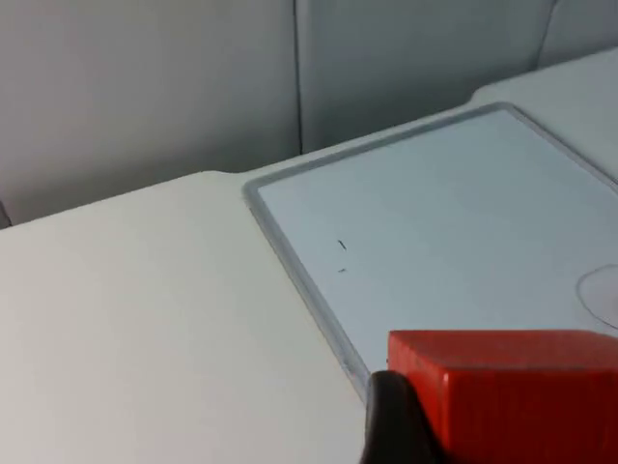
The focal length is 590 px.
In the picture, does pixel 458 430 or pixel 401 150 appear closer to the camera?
pixel 458 430

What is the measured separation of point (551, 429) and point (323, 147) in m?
0.82

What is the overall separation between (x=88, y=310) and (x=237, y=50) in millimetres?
360

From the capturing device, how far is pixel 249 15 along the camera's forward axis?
0.71 m

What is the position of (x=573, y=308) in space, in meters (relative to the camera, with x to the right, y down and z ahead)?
(0.250, 0.064, 0.574)

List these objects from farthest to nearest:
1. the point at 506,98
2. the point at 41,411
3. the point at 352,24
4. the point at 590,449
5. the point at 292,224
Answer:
the point at 506,98
the point at 352,24
the point at 292,224
the point at 41,411
the point at 590,449

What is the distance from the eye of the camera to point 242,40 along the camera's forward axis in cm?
73.3

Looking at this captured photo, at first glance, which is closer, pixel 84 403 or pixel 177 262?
pixel 84 403

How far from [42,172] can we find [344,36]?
42.6 cm

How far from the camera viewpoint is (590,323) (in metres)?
0.56

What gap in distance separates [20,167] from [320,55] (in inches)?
15.94

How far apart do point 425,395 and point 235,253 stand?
0.56 meters

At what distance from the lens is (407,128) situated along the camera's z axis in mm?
811

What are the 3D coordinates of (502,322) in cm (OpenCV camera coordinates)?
(18.1, 7.6, 56.7)

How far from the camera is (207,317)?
1.961ft

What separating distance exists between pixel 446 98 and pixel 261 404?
0.60 meters

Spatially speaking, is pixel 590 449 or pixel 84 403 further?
pixel 84 403

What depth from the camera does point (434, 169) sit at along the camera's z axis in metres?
0.74

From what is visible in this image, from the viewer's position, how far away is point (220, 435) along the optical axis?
50.5cm

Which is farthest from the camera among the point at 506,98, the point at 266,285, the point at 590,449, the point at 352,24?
the point at 506,98

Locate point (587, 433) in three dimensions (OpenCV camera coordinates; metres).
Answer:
(0.046, 0.032, 0.100)

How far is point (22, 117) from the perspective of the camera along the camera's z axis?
0.70 meters

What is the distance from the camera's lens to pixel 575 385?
0.327 feet
